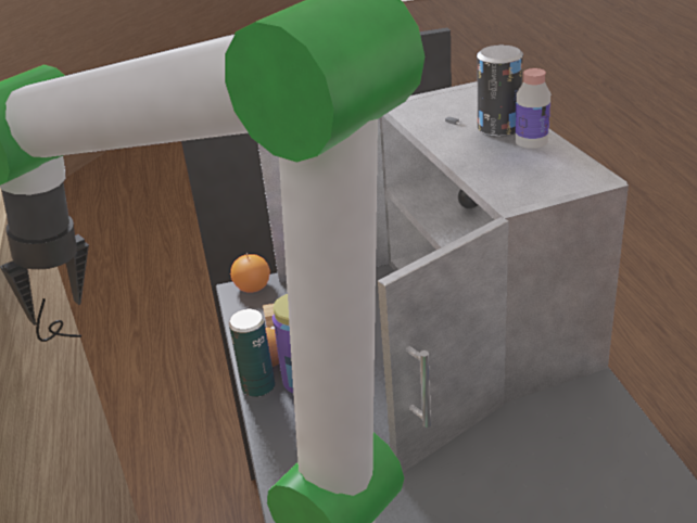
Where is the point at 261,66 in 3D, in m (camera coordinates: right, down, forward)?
(-0.062, -0.138, 0.621)

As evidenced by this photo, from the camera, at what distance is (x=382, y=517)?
1121 millimetres

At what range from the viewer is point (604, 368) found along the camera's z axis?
132.5cm

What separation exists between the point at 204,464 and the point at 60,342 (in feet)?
3.51

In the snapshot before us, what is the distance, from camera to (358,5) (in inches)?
24.97

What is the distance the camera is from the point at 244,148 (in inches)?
72.07

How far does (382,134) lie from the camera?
1.47 m

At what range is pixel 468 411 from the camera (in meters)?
1.22

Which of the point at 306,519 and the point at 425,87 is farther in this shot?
the point at 425,87

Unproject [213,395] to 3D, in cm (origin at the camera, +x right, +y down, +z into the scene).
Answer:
(-40.9, 40.6, 263.3)

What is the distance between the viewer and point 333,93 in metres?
0.59

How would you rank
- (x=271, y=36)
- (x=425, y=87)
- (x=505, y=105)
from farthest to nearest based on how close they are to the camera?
1. (x=425, y=87)
2. (x=505, y=105)
3. (x=271, y=36)

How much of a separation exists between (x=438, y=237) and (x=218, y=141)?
63.4 cm

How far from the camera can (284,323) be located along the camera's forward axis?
4.138ft

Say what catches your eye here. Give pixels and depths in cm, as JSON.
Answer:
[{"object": "can", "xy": [252, 353], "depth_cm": 128.8}, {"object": "bottle", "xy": [533, 110], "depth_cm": 124.0}]

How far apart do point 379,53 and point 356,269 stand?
188 mm

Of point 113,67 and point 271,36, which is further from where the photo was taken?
point 113,67

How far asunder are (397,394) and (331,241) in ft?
1.46
